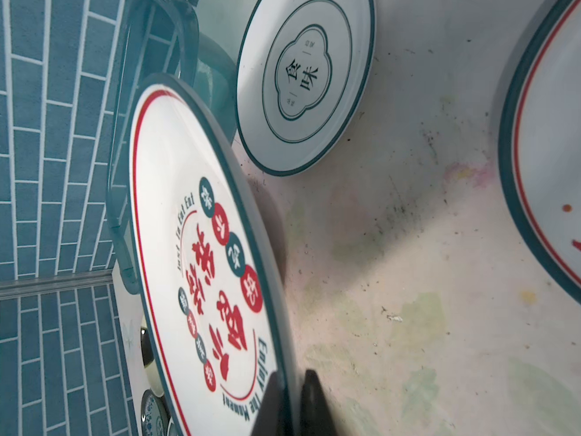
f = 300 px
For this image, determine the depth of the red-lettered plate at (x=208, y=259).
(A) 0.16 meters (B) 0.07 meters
A
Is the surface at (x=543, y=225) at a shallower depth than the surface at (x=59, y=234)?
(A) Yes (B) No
A
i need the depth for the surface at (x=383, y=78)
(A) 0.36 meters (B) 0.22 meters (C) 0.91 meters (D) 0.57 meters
B
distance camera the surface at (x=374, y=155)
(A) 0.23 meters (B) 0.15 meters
A
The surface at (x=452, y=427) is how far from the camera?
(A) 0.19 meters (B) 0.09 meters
A
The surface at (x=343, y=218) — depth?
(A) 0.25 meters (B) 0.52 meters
A
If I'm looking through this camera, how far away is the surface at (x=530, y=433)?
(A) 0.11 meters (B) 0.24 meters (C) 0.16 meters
C
